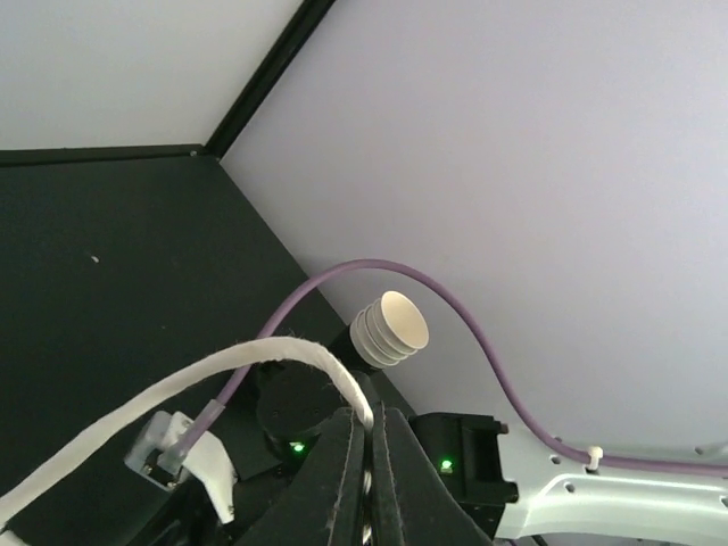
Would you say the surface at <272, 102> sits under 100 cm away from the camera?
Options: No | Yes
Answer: Yes
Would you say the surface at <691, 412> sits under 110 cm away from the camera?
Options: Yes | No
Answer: Yes
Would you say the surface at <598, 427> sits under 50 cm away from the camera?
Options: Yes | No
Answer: No
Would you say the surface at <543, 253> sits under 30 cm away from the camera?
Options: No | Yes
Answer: No
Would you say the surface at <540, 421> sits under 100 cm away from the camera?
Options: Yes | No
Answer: Yes
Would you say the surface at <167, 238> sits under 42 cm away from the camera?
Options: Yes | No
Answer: No
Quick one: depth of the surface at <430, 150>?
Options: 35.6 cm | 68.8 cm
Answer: 68.8 cm
